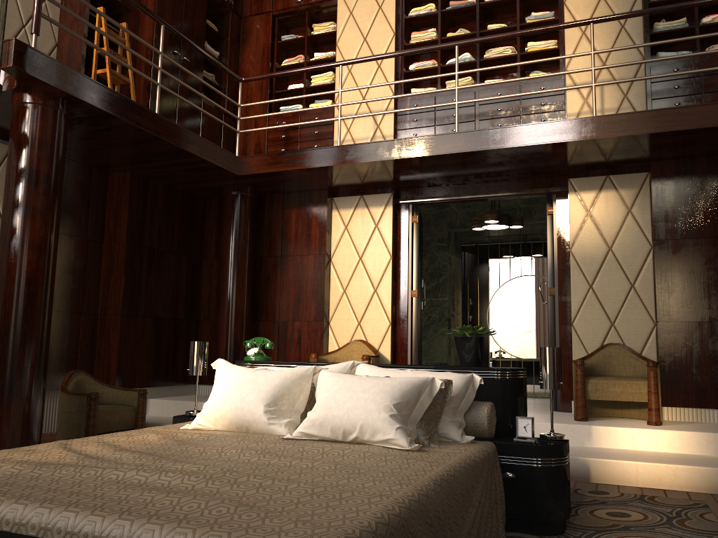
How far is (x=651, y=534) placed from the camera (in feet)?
8.33

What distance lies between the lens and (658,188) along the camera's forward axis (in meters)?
4.68

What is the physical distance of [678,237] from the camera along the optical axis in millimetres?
4582

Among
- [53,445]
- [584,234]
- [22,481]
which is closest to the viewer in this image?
[22,481]

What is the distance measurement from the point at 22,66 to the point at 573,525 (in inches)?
142

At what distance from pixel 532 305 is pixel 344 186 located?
8.68ft

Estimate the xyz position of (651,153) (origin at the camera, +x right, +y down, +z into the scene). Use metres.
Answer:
(2.13, -0.85, 4.54)

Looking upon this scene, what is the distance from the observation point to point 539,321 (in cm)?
681

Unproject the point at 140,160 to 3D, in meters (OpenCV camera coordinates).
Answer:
(-1.75, -0.87, 4.98)

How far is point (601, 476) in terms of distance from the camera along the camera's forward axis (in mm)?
3566

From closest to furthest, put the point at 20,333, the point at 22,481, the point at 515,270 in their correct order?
the point at 22,481
the point at 20,333
the point at 515,270

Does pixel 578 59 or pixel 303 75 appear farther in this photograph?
pixel 303 75

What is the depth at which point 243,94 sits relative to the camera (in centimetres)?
641

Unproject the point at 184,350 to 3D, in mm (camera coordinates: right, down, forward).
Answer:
(-1646, 768, 5850)

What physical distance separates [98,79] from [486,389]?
14.2 ft

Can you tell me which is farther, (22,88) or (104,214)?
(104,214)

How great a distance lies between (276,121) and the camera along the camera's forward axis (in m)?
6.22

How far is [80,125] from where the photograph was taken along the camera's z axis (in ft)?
13.8

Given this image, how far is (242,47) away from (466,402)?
508 centimetres

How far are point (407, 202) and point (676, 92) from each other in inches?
91.5

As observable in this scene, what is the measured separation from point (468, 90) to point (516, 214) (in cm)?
174

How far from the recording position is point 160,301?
557 centimetres

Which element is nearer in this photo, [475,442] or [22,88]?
[475,442]
